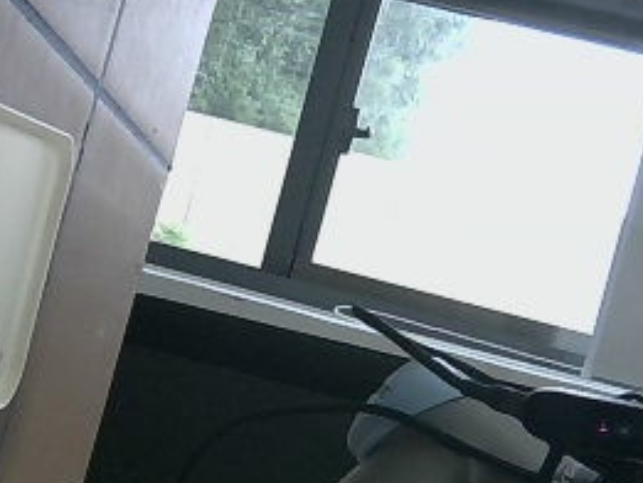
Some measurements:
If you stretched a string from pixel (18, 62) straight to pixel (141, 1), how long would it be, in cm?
approximately 31.0cm
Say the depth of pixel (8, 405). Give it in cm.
approximately 93.9cm
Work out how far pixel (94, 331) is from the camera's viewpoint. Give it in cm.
approximately 119.1cm
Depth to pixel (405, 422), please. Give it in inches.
approximately 23.2in
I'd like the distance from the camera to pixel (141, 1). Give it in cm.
approximately 105.6cm
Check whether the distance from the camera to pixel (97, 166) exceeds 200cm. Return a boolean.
false
